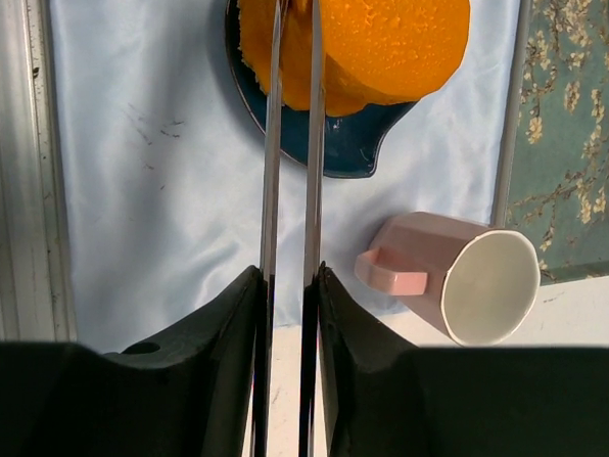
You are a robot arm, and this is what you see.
### Which is further into the scene, the plate at (346, 147) or the spot at (387, 40)? Answer in a sentence.
That's the plate.

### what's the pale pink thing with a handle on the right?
It's a mug.

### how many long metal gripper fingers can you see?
There are two long metal fingers.

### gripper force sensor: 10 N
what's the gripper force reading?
10 N

### I wonder if pixel (214, 428) is further away from the camera than pixel (72, 172).
No.

### What's the camera's distance to pixel (229, 351)? (in cm) Tell me briefly.
8.6cm, roughly.

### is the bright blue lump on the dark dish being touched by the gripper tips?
The lump is orange, not blue.

